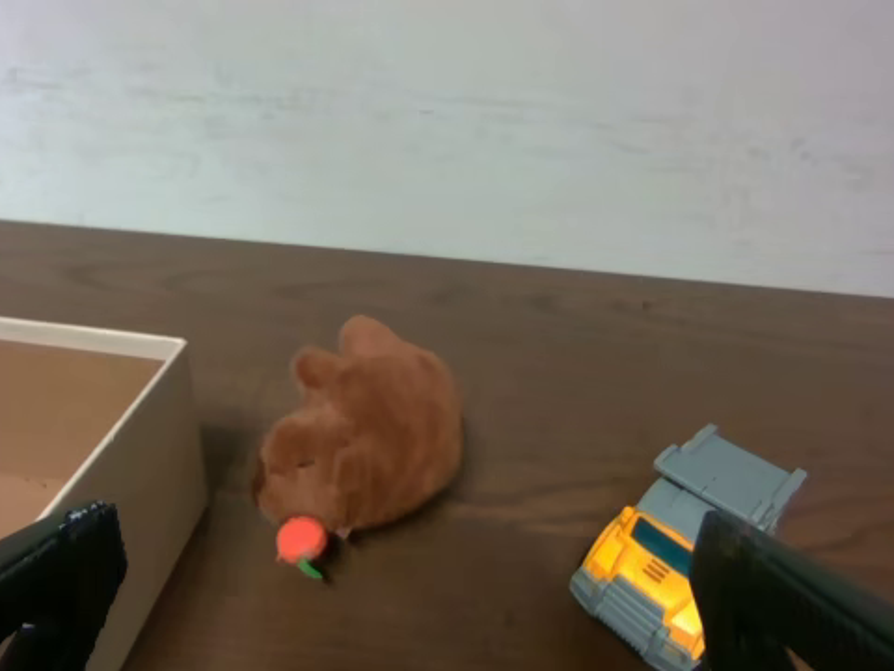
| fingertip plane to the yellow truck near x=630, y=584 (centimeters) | 10.9 |
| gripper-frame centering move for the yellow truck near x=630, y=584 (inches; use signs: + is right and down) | [3.7, 4.9] |
